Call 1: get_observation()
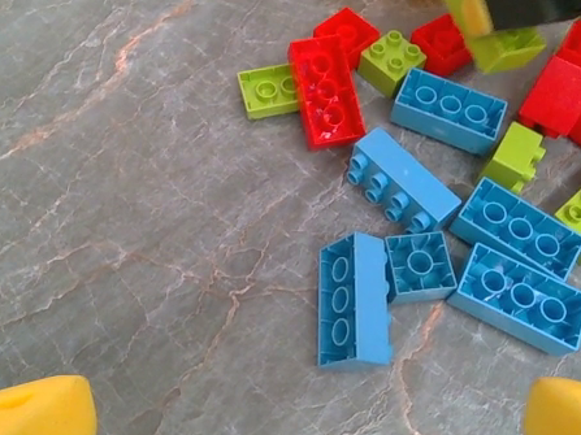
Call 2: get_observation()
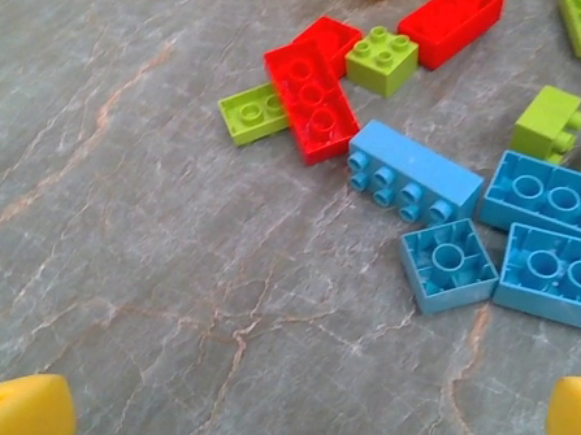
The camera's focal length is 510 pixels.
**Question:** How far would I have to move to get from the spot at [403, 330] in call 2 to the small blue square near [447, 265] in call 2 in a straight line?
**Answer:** ~3.5 centimeters

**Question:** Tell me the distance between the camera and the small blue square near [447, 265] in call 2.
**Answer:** ~22.5 centimeters

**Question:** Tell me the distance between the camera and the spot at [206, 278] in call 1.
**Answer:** ~28.0 centimeters

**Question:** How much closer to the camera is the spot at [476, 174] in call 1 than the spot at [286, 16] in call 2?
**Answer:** 5.0 centimeters

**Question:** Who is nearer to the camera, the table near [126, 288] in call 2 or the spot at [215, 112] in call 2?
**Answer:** The table near [126, 288] in call 2

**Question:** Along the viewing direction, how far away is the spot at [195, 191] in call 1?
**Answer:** ~30.3 centimeters

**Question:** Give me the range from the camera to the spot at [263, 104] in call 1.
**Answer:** ~32.2 centimeters

